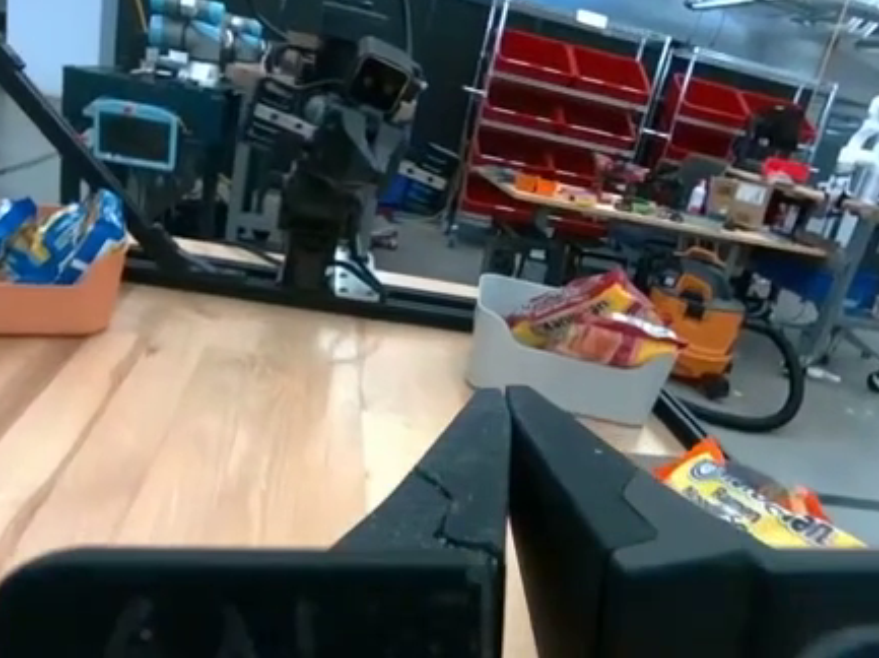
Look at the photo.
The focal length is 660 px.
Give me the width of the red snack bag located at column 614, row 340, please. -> 4.9 centimeters.
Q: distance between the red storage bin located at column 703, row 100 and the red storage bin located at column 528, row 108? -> 122.8 centimeters.
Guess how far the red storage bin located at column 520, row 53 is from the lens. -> 441.1 centimeters.
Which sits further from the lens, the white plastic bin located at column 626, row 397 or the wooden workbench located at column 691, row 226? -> The wooden workbench.
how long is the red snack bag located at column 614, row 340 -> 9.8 centimeters.
